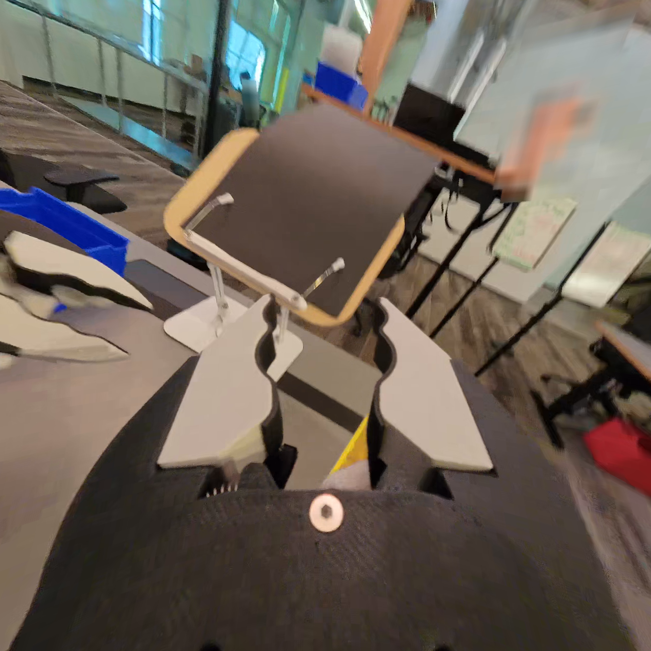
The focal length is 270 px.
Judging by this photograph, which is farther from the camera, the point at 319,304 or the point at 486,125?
the point at 486,125

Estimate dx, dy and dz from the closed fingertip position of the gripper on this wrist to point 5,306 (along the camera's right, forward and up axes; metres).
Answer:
(-0.203, 0.020, -0.003)

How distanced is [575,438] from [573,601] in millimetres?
2817

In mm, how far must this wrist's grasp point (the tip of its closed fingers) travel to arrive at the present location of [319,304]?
242

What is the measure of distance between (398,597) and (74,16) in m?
6.268

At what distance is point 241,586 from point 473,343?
297.2cm

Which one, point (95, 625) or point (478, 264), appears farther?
point (478, 264)

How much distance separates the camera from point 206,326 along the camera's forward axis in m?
0.516

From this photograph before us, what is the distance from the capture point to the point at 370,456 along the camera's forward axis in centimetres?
33.7

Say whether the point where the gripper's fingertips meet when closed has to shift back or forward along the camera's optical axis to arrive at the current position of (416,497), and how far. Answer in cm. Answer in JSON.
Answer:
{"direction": "back", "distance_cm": 10.0}

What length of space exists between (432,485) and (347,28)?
4.536 metres

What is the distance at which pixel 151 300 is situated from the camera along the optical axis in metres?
0.522

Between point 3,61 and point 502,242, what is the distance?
5744mm

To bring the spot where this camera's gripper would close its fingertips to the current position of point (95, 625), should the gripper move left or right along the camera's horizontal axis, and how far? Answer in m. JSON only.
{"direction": "left", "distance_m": 0.032}

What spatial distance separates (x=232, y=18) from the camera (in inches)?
142.35

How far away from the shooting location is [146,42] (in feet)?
13.855

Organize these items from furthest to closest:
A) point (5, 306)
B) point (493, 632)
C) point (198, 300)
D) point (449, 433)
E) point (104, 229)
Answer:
point (198, 300) > point (104, 229) > point (5, 306) > point (449, 433) > point (493, 632)

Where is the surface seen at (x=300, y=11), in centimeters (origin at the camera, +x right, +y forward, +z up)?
(-38.5, 428.2, 492.5)

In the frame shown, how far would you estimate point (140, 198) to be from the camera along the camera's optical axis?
2.386 metres

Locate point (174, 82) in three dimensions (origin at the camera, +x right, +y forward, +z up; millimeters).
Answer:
(-2511, 4540, 4038)

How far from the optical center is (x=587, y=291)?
121.2cm

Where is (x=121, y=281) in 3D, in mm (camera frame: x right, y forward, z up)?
(-166, 222, 36)

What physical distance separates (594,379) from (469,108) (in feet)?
10.762

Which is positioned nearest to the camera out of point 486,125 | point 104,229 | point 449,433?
point 449,433

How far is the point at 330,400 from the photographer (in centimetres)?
49.5

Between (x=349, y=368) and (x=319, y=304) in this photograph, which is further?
(x=349, y=368)

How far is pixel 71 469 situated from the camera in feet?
0.963
